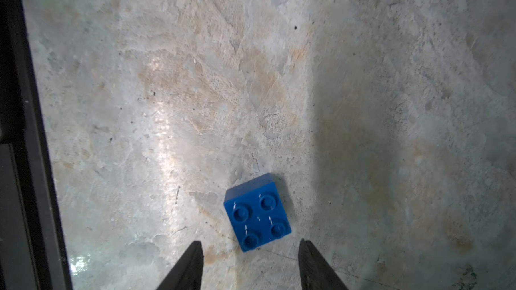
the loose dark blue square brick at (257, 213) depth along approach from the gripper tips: 20mm
